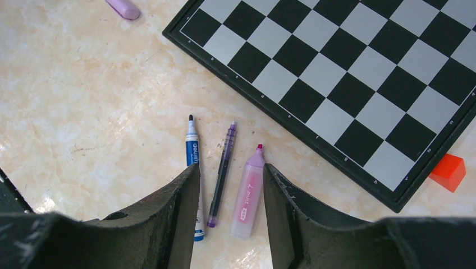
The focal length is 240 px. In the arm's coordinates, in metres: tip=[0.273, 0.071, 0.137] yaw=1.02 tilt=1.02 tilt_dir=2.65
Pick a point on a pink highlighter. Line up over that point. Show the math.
Pink highlighter: pixel (252, 176)
Where the gripper would land: (244, 171)
Error right in the picture ~ 0.009 m
Error up in the picture ~ -0.005 m
Picture right, in the arm's axes = (cos(yaw), sin(yaw)) = (cos(1.02), sin(1.02)) = (0.523, 0.852)
Picture up, in the arm's axes = (-sin(yaw), cos(yaw)) = (-0.852, 0.523)
Move = error right * picture right + error up * picture up = 0.009 * (0.523, 0.852) + (-0.005) * (-0.852, 0.523) = (0.009, 0.005) m
Goal = tip + move = (0.273, 0.071) + (0.009, 0.005) = (0.282, 0.076) m
Length of the move = sqrt(0.009**2 + 0.005**2) = 0.010 m
Lined up to begin with (within 0.02 m)? 0.010 < 0.02, so yes
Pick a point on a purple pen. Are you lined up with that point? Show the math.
Purple pen: pixel (232, 131)
Where the gripper would land: (244, 171)
Error right in the picture ~ -0.013 m
Error up in the picture ~ 0.045 m
Picture right, in the arm's axes = (cos(yaw), sin(yaw)) = (cos(1.02), sin(1.02)) = (0.523, 0.852)
Picture up, in the arm's axes = (-sin(yaw), cos(yaw)) = (-0.852, 0.523)
Move = error right * picture right + error up * picture up = -0.013 * (0.523, 0.852) + 0.045 * (-0.852, 0.523) = (-0.045, 0.012) m
Goal = tip + move = (0.273, 0.071) + (-0.045, 0.012) = (0.228, 0.083) m
Length of the move = sqrt((-0.045)**2 + 0.012**2) = 0.047 m
Lined up (within 0.02 m)? 0.047 >= 0.02, so no
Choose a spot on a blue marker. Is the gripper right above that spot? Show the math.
Blue marker: pixel (192, 137)
Where the gripper would land: (244, 171)
Error right in the picture ~ -0.058 m
Error up in the picture ~ 0.039 m
Picture right, in the arm's axes = (cos(yaw), sin(yaw)) = (cos(1.02), sin(1.02)) = (0.523, 0.852)
Picture up, in the arm's axes = (-sin(yaw), cos(yaw)) = (-0.852, 0.523)
Move = error right * picture right + error up * picture up = -0.058 * (0.523, 0.852) + 0.039 * (-0.852, 0.523) = (-0.064, -0.029) m
Goal = tip + move = (0.273, 0.071) + (-0.064, -0.029) = (0.209, 0.042) m
Length of the move = sqrt((-0.064)**2 + (-0.029)**2) = 0.070 m
Lined up (within 0.02 m)? 0.070 >= 0.02, so no
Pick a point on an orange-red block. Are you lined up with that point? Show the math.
Orange-red block: pixel (448, 173)
Where the gripper would land: (244, 171)
Error right in the picture ~ 0.199 m
Error up in the picture ~ -0.002 m
Picture right, in the arm's axes = (cos(yaw), sin(yaw)) = (cos(1.02), sin(1.02)) = (0.523, 0.852)
Picture up, in the arm's axes = (-sin(yaw), cos(yaw)) = (-0.852, 0.523)
Move = error right * picture right + error up * picture up = 0.199 * (0.523, 0.852) + (-0.002) * (-0.852, 0.523) = (0.106, 0.169) m
Goal = tip + move = (0.273, 0.071) + (0.106, 0.169) = (0.379, 0.240) m
Length of the move = sqrt(0.106**2 + 0.169**2) = 0.199 m
Lined up (within 0.02 m)? 0.199 >= 0.02, so no
